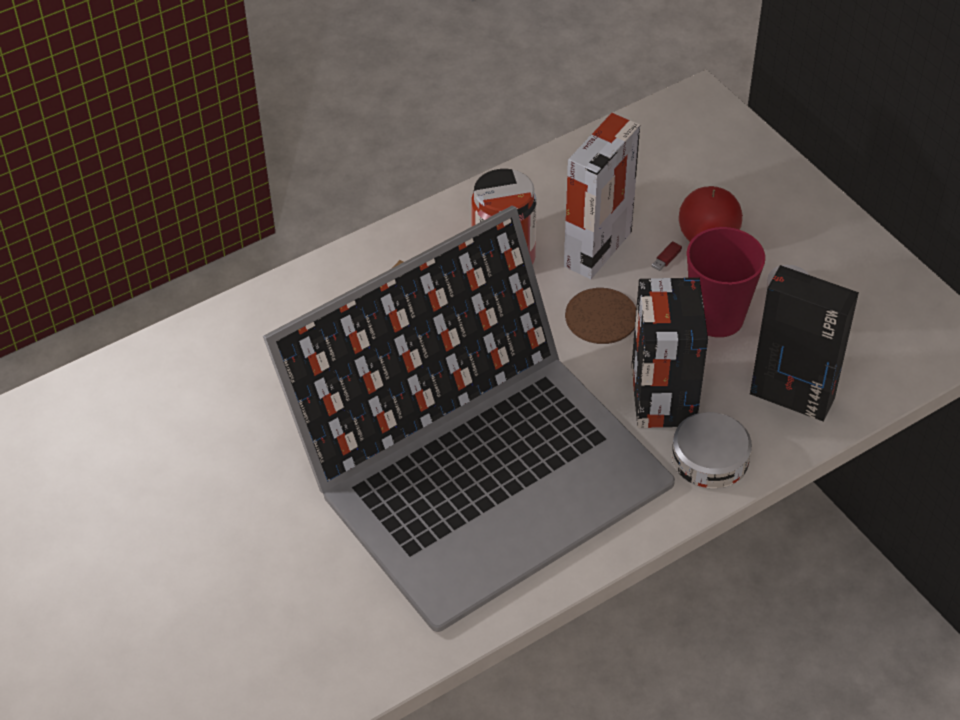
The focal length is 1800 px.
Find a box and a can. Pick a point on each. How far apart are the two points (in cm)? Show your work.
Box: at (668, 351), depth: about 190.9 cm
Can: at (711, 450), depth: about 194.5 cm
Difference across the image: about 11.8 cm
Depth difference = 194.5 - 190.9 = 3.6 cm
Total distance = sqrt(difference across the image^2 + depth difference^2) = sqrt(11.8^2 + 3.6^2) = 12.3 cm
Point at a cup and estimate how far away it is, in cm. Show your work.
Position in the image: (725, 265)
Edges: (726, 227), (726, 336)
Span in pixels = 336 - 227 = 109 px
True span: about 12.6 cm
Depth = focal length * true span / span in pixels = 1800 * 12.6 / 109 = 208.1 cm
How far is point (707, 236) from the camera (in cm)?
206.3
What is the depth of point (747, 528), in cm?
278.4
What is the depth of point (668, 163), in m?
2.284
